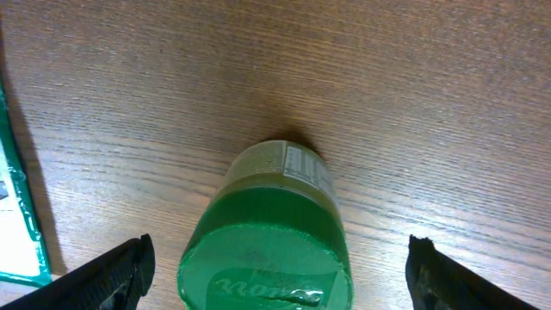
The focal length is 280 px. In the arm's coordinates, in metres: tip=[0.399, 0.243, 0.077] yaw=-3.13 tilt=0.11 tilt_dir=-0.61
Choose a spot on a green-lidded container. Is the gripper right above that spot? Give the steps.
Green-lidded container: pixel (264, 262)
Spot straight below the gripper: (272, 256)
Gap right in the image: about -0.002 m
Gap up in the image: about -0.002 m
Image right, in the arm's axes = (cos(yaw), sin(yaw)) = (cos(-3.13), sin(-3.13)) = (-1.000, -0.012)
Image up, in the arm's axes = (-sin(yaw), cos(yaw)) = (0.012, -1.000)
Move = gap right * image right + gap up * image up = -0.002 * (-1.000, -0.012) + (-0.002) * (0.012, -1.000) = (0.002, 0.002) m
Target = tip + move = (0.399, 0.243) + (0.002, 0.002) = (0.401, 0.245) m
Length of the move = sqrt(0.002^2 + 0.002^2) = 0.003 m
Lined up (within 0.02 m)? 0.003 < 0.02, so yes
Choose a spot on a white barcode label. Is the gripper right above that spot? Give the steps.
White barcode label: pixel (305, 168)
Spot straight below the gripper: (272, 256)
Gap right in the image: about 0.011 m
Gap up in the image: about 0.014 m
Image right, in the arm's axes = (cos(yaw), sin(yaw)) = (cos(-3.13), sin(-3.13)) = (-1.000, -0.012)
Image up, in the arm's axes = (-sin(yaw), cos(yaw)) = (0.012, -1.000)
Move = gap right * image right + gap up * image up = 0.011 * (-1.000, -0.012) + 0.014 * (0.012, -1.000) = (-0.011, -0.014) m
Target = tip + move = (0.399, 0.243) + (-0.011, -0.014) = (0.388, 0.229) m
Length of the move = sqrt((-0.011)^2 + (-0.014)^2) = 0.018 m
Lined up (within 0.02 m)? 0.018 < 0.02, so yes
